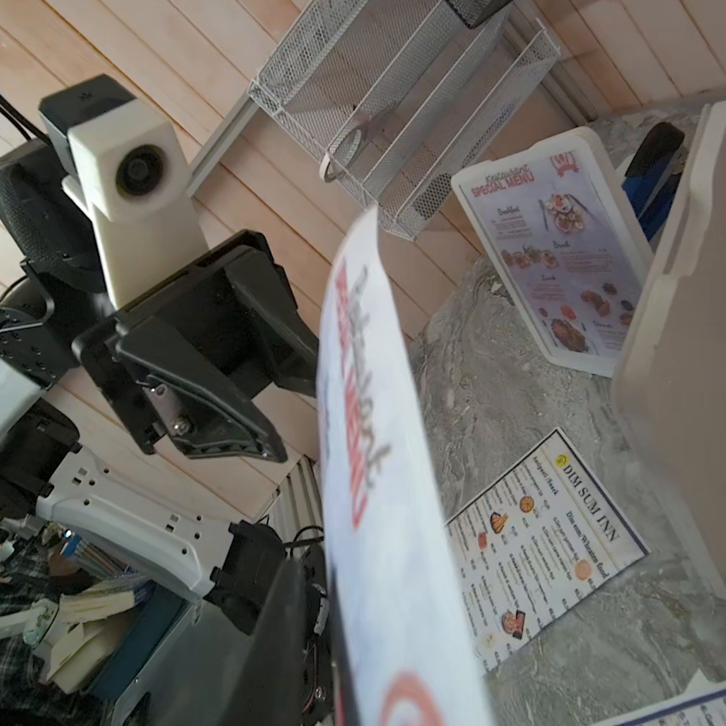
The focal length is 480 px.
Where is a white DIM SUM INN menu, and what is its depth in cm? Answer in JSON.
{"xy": [543, 538], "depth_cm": 41.3}
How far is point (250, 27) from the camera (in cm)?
73.8
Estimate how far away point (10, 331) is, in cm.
30.7
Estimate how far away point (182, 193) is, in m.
0.195
